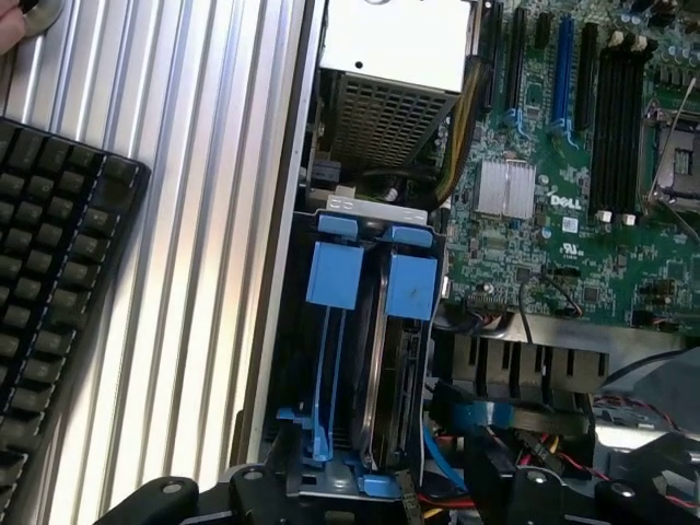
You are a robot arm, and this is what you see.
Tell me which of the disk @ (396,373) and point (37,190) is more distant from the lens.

point (37,190)

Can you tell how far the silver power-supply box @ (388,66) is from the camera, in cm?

~18.0 cm

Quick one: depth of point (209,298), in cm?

~32.9 cm

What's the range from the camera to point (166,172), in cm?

~33.1 cm

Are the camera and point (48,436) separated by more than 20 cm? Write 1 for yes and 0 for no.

1

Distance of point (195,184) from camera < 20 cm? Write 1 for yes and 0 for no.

0

